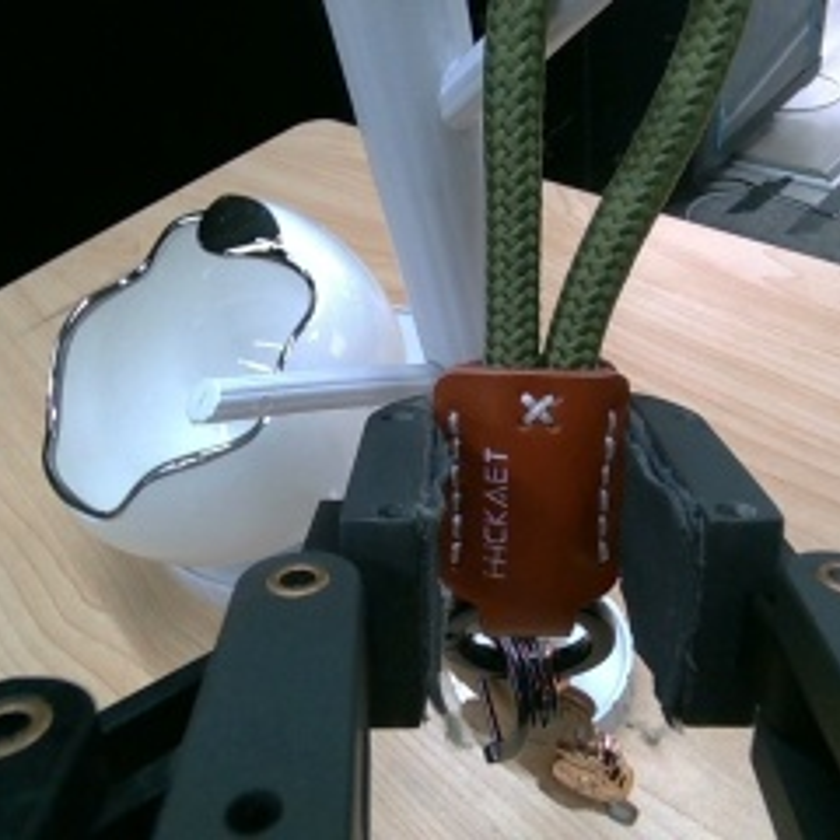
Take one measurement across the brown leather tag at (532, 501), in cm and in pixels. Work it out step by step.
Actual size ~ 3.3 cm
Edge pixels: (532, 369), (532, 635)
Apparent size = 635 - 369 = 266 px
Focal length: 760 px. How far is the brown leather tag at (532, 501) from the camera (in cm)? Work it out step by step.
Depth = focal length * actual size / apparent size = 760 * 3.3 / 266 = 9.4 cm
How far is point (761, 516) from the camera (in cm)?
7.3
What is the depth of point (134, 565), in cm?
31.3
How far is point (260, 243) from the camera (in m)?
0.240
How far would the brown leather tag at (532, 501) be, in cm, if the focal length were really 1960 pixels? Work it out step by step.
Depth = focal length * actual size / apparent size = 1960 * 3.3 / 266 = 24.3 cm
